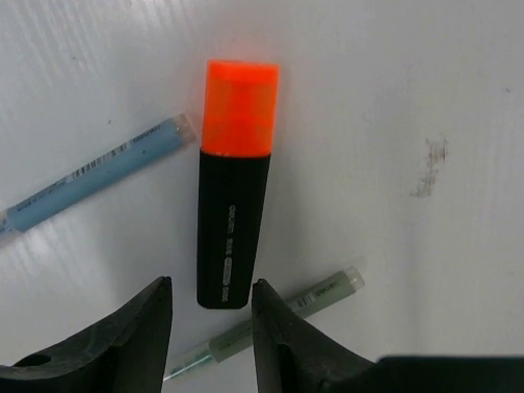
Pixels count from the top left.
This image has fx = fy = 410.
State whether the orange-capped highlighter at 241,88 appears left or right of the gripper.
=> right
Please estimate how far the orange-capped highlighter at 241,88 lies ahead of the gripper tips along its pointing axis. (in millimeters) Digits only.
=> 50
